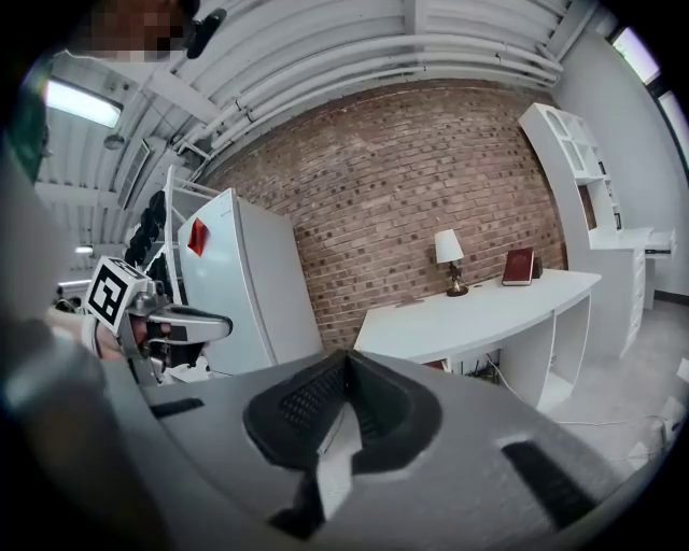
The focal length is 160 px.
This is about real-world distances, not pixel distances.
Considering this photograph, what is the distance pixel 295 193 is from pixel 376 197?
618 millimetres

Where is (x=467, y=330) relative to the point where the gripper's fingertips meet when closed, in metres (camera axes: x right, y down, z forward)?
(0.421, 0.156, 0.365)

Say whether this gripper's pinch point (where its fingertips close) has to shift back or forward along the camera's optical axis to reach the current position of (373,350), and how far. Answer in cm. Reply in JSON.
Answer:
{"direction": "forward", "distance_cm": 45.1}

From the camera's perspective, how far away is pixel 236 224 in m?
0.57

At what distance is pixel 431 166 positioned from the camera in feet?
3.06

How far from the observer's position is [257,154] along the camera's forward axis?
121.5cm

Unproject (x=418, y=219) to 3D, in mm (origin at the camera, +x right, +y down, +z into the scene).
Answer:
(453, -339, 983)

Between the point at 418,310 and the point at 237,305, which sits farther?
the point at 418,310

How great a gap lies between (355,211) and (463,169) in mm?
830

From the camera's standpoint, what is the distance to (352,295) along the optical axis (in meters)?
1.11

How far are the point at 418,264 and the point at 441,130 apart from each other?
3.408 ft

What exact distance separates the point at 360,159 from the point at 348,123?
1.268 ft

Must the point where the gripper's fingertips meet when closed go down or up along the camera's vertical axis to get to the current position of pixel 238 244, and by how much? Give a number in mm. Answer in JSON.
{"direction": "up", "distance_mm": 157}

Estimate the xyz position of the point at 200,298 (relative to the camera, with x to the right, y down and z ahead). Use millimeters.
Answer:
(-725, 136, 629)

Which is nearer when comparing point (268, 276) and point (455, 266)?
point (268, 276)

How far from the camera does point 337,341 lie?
3.791 feet

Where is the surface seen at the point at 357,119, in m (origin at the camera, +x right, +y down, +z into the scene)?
(0.075, -1.198, 1.009)

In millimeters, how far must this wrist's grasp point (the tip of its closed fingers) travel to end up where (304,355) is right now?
870

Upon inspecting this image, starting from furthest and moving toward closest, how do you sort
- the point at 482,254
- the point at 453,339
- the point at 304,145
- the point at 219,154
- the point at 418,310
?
the point at 219,154 → the point at 304,145 → the point at 482,254 → the point at 418,310 → the point at 453,339

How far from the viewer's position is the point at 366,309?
1094 millimetres

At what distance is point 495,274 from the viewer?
0.89m

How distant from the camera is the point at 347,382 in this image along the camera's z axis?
9.9cm

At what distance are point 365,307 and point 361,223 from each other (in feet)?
1.88

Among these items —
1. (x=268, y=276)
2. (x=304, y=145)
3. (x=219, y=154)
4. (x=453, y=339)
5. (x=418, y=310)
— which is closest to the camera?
(x=453, y=339)

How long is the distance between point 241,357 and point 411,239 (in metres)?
1.14

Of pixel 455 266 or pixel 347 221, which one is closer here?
pixel 455 266

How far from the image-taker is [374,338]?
2.139 ft
